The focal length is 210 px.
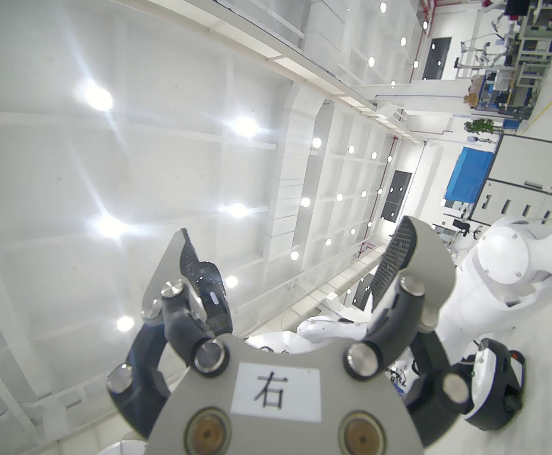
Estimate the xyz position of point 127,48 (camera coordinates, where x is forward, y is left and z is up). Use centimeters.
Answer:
(271.4, 226.6, 243.5)

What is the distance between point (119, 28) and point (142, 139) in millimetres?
1561

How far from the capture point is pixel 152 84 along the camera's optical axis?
3073 millimetres

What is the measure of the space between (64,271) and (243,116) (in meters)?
4.21

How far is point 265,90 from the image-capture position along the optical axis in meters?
4.38

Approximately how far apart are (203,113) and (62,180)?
2464mm

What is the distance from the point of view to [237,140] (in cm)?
431.9

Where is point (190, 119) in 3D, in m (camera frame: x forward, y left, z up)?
(3.602, 1.630, 1.725)

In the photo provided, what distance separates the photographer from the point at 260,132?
15.165 ft

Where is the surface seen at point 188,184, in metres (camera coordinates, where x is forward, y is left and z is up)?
(3.923, 1.794, 0.602)

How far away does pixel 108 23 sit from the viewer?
8.090ft

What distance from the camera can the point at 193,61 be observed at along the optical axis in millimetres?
3341

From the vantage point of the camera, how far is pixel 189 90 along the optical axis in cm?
344.4

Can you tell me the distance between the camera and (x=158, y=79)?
3.11 meters

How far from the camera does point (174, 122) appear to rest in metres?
3.45
